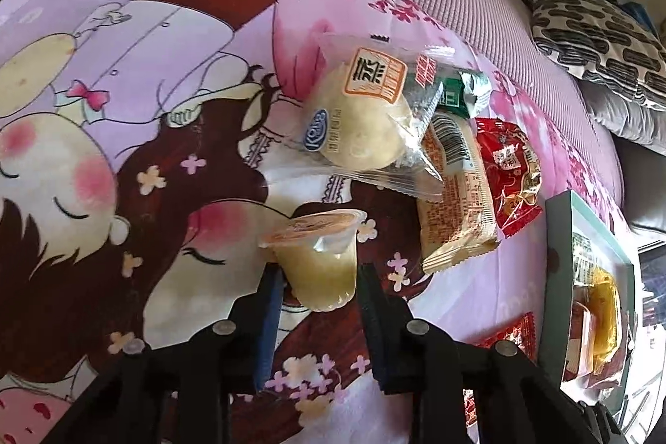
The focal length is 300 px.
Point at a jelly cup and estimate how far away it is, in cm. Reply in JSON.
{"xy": [318, 259], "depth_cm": 11.3}
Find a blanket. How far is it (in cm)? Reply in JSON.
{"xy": [73, 152], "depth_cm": 10.7}
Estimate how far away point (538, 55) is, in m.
0.35
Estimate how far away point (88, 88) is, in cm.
11.3
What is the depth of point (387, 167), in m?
0.14
